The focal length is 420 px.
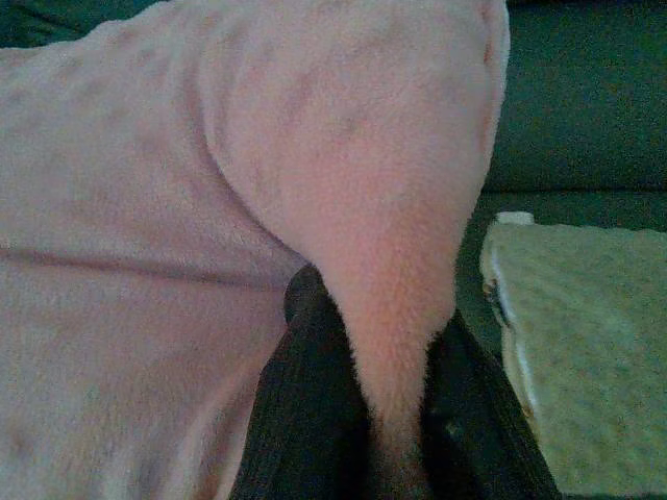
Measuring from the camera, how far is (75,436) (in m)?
0.081

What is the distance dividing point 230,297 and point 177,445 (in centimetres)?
3.4

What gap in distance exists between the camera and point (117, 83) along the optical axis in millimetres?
135

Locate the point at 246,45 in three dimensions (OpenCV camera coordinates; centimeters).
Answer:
(-2.3, -5.2, 10.8)

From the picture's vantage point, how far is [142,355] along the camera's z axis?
8.9 centimetres

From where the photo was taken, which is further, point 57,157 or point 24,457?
point 57,157

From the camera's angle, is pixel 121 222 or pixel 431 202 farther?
pixel 121 222

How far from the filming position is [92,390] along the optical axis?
0.085 m

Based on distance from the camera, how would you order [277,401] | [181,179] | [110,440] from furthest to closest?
[181,179]
[110,440]
[277,401]

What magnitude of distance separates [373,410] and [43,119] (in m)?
0.140

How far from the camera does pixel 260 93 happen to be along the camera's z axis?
9.4 cm

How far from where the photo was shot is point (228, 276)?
0.103 m

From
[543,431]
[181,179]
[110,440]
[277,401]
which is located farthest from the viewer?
[543,431]

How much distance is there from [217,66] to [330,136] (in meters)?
0.060

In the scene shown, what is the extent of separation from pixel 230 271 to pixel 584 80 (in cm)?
54.4

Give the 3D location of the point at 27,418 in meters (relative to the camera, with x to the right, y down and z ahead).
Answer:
(-0.062, 0.035, 0.085)

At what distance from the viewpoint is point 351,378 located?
0.198ft

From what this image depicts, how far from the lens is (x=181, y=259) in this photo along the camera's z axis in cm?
10.3

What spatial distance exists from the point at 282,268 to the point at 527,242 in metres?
0.359

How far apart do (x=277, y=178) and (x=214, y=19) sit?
7.5 centimetres

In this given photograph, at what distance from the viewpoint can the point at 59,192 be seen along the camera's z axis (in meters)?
0.112

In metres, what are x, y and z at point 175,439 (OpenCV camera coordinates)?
(-0.031, 0.037, 0.081)
